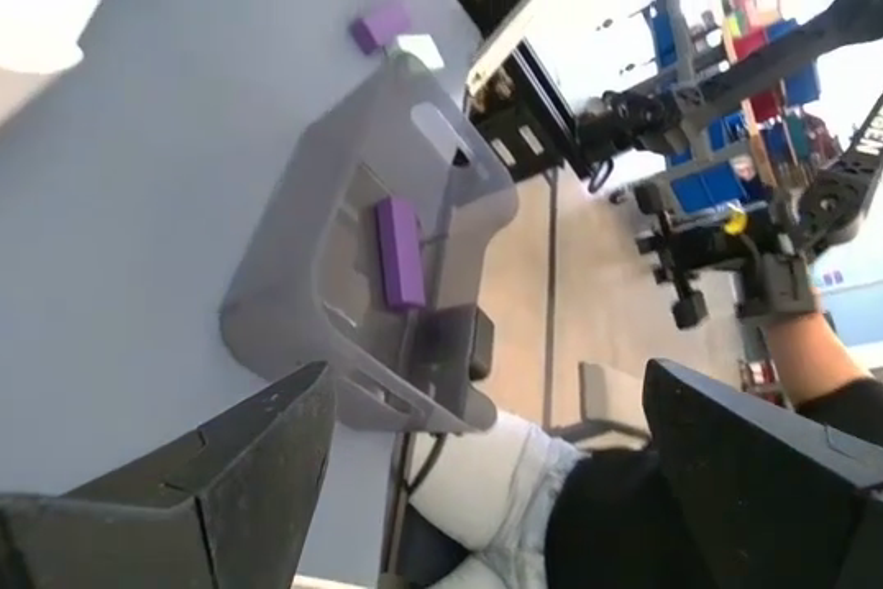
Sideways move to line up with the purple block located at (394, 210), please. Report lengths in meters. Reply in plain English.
To be in line with the purple block located at (394, 210), the fingertips should slide 0.041 meters to the left.
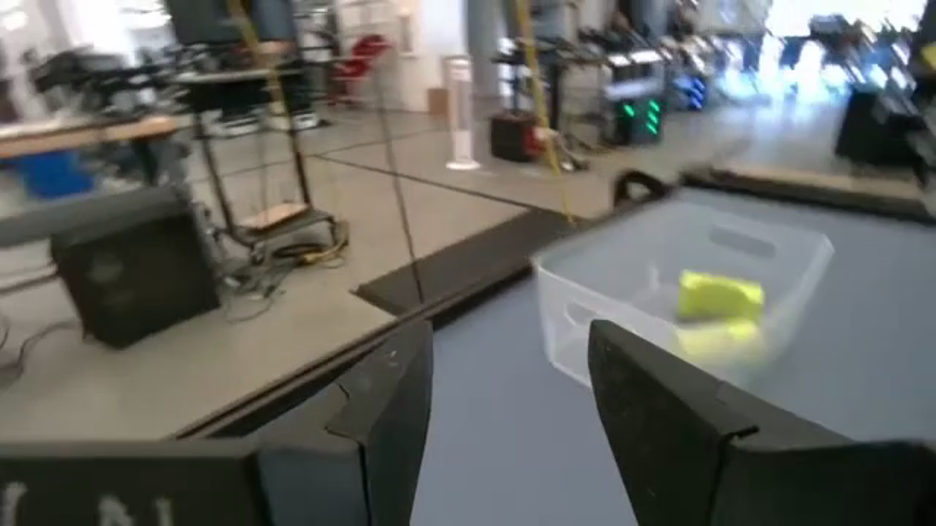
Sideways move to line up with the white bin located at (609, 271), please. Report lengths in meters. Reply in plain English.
To be in line with the white bin located at (609, 271), the fingertips should slide 0.108 meters to the right.
